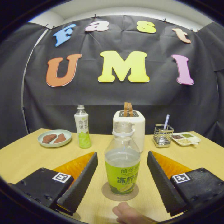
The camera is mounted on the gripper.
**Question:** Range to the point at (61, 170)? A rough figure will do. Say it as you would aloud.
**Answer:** Eight centimetres

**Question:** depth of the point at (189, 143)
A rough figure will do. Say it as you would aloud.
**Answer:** Thirty-six centimetres

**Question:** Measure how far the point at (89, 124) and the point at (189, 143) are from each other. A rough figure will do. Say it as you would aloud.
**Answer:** Sixty-one centimetres

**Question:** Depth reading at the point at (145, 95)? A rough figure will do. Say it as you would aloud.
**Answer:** Sixty-two centimetres

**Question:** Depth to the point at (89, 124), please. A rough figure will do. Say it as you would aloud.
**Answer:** Sixty-six centimetres

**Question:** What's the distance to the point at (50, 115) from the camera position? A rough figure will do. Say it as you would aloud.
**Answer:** Sixty-seven centimetres

